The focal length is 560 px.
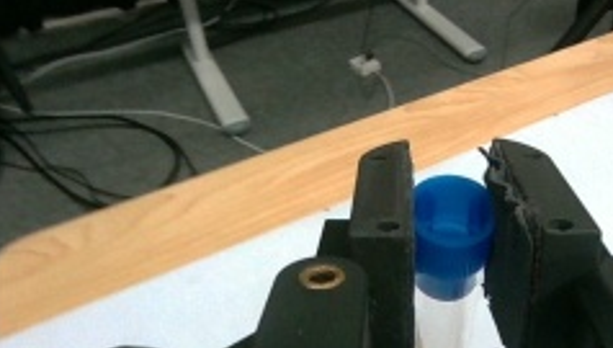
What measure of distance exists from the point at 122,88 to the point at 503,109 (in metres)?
1.435

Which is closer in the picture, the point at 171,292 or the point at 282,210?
the point at 171,292

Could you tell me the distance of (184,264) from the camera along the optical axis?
37.2 cm

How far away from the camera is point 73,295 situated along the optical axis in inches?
14.34

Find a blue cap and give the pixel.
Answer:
[452,235]

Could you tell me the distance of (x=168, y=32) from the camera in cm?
190.2

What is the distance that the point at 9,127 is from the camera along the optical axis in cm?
154.7

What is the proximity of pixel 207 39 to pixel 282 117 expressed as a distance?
52.7 cm

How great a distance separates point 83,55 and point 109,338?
1.710 meters

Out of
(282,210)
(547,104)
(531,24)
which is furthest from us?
(531,24)

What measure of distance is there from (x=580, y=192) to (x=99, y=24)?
76.21 inches

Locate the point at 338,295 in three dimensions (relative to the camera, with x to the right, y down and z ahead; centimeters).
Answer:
(0.4, 1.5, 6.7)

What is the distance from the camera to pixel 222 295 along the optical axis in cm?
32.5

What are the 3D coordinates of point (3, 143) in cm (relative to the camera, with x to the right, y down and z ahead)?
(-76.1, -7.9, 156.4)

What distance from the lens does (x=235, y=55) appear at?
5.888ft

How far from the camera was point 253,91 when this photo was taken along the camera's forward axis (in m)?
1.627

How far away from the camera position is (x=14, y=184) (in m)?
1.435

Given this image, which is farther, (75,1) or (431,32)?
(75,1)
